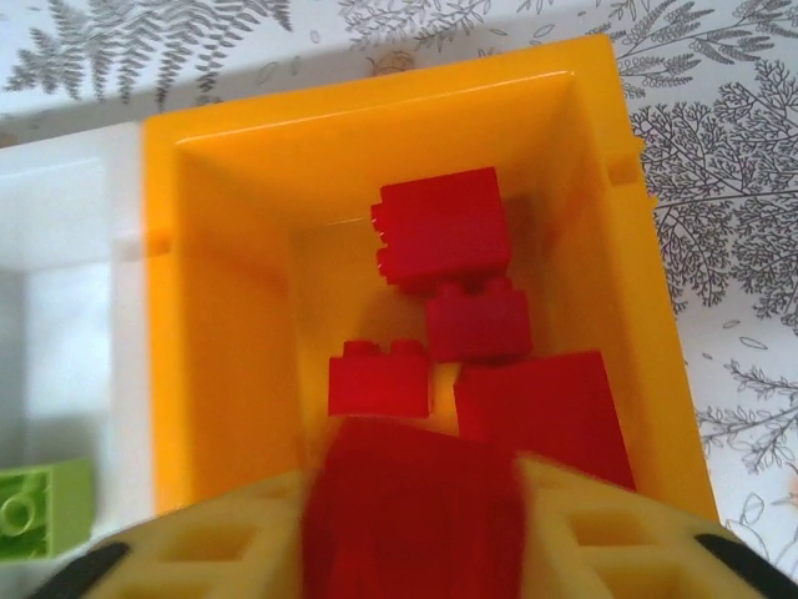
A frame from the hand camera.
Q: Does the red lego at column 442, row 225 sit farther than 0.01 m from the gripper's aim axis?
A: yes
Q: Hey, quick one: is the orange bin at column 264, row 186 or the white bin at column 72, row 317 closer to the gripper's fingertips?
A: orange bin
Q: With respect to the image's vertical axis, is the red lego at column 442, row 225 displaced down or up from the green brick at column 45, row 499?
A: up
